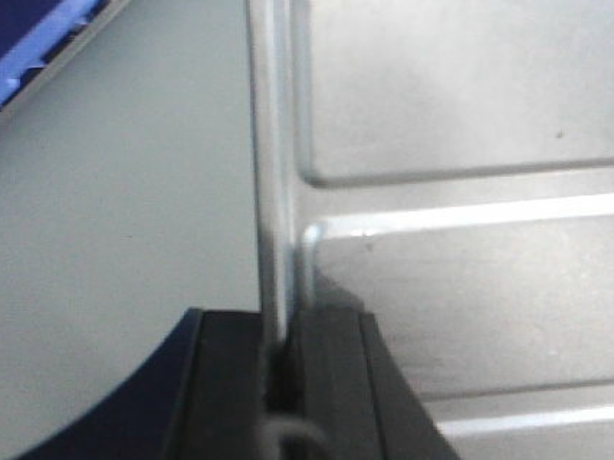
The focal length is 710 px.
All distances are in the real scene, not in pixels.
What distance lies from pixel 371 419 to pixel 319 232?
0.040 meters

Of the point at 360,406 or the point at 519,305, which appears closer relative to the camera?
the point at 360,406

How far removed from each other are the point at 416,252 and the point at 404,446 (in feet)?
0.166

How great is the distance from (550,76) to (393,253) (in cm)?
3.8

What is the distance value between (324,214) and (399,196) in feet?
0.043

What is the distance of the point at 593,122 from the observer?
4.75 inches

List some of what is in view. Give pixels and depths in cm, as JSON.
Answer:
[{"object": "tray", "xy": [512, 184], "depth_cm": 12.3}]

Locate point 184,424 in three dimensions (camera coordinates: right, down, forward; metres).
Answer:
(-0.014, 0.022, 0.079)

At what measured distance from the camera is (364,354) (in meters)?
0.098

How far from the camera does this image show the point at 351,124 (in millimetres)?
114

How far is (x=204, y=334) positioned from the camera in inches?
3.99

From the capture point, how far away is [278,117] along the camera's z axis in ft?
0.356

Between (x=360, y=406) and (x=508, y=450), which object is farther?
(x=508, y=450)

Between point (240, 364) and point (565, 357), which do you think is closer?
point (240, 364)

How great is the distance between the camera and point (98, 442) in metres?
0.073

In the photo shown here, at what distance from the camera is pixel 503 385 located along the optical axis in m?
0.139

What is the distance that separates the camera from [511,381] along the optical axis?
140mm

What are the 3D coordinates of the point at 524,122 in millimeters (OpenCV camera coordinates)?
(36, -18, 119)
